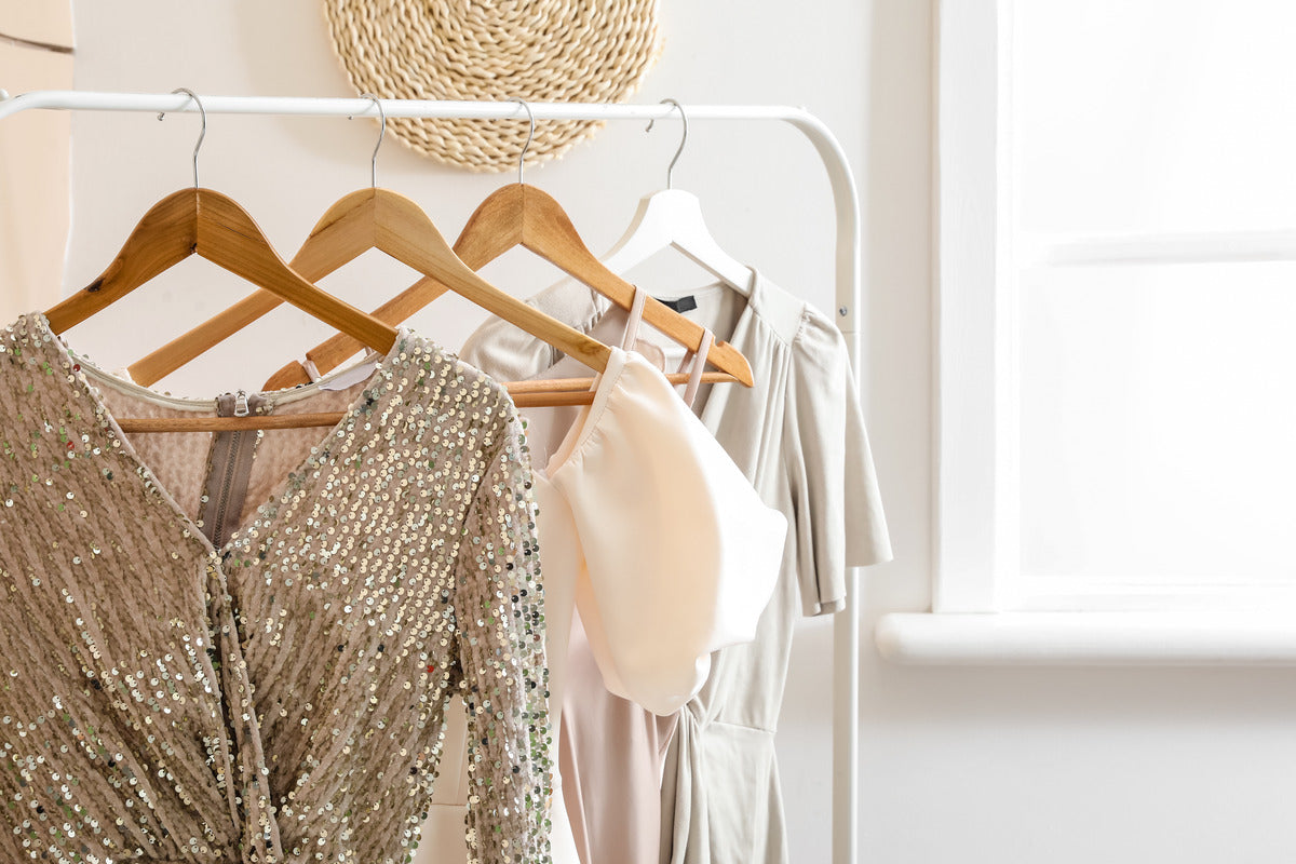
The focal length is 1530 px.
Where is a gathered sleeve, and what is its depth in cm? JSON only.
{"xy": [662, 539], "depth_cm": 146.4}
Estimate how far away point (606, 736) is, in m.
1.68
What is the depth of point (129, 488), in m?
1.36
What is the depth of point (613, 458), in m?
1.49
